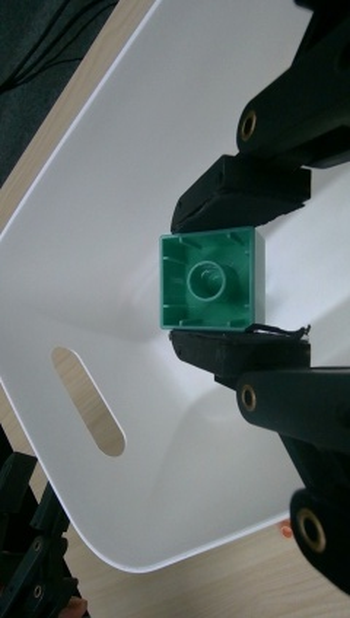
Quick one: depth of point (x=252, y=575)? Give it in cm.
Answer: 26.6 centimeters.
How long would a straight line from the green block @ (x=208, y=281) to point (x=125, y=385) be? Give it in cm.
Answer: 16.4 centimeters.
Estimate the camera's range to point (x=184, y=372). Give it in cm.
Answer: 28.3 centimeters.
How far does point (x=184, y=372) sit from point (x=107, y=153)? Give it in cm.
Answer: 18.5 centimeters.
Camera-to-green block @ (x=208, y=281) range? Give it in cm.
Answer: 10.4 centimeters.
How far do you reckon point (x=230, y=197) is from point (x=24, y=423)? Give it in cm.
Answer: 16.0 centimeters.
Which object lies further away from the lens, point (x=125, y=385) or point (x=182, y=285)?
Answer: Point (x=125, y=385).
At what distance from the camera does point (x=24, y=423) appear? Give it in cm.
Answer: 17.0 centimeters.
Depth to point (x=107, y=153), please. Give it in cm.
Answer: 17.1 centimeters.
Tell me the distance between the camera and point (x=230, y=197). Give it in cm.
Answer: 7.4 centimeters.
